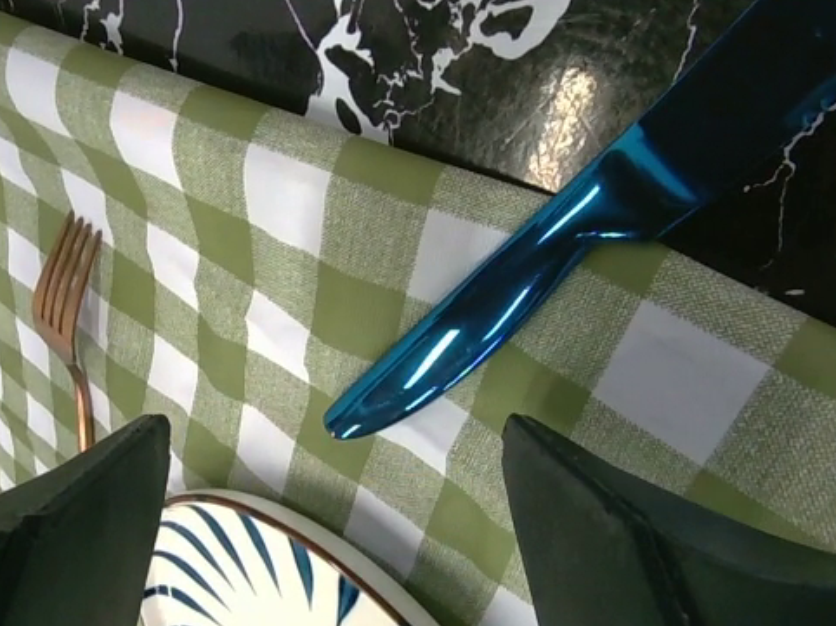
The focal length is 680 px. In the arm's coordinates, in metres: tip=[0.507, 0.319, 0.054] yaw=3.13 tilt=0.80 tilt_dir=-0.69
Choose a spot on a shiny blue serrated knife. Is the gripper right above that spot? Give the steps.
Shiny blue serrated knife: pixel (810, 39)
Spot straight below the gripper: (403, 385)
Gap right in the image ≈ 0.068 m
Gap up in the image ≈ 0.078 m
Image right, in the arm's axes = (cos(yaw), sin(yaw)) = (cos(3.13), sin(3.13)) = (-1.000, 0.012)
Image up, in the arm's axes = (-sin(yaw), cos(yaw)) = (-0.012, -1.000)
Move = gap right × image right + gap up × image up = 0.068 × (-1.000, 0.012) + 0.078 × (-0.012, -1.000) = (-0.069, -0.077) m
Goal = tip + move = (0.507, 0.319) + (-0.069, -0.077) = (0.438, 0.242) m
Distance to move = √((-0.069)² + (-0.077)²) = 0.103 m
Lined up (within 0.02 m)? 0.103 ≥ 0.02, so no
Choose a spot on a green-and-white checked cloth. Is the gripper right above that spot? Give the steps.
Green-and-white checked cloth: pixel (278, 247)
Spot straight below the gripper: (403, 385)
Gap right in the image ≈ -0.043 m
Gap up in the image ≈ 0.027 m
Image right, in the arm's axes = (cos(yaw), sin(yaw)) = (cos(3.13), sin(3.13)) = (-1.000, 0.012)
Image up, in the arm's axes = (-sin(yaw), cos(yaw)) = (-0.012, -1.000)
Move = gap right × image right + gap up × image up = -0.043 × (-1.000, 0.012) + 0.027 × (-0.012, -1.000) = (0.043, -0.028) m
Goal = tip + move = (0.507, 0.319) + (0.043, -0.028) = (0.550, 0.291) m
Distance to move = √(0.043² + (-0.028)²) = 0.051 m
Lined up (within 0.02 m)? 0.051 ≥ 0.02, so no
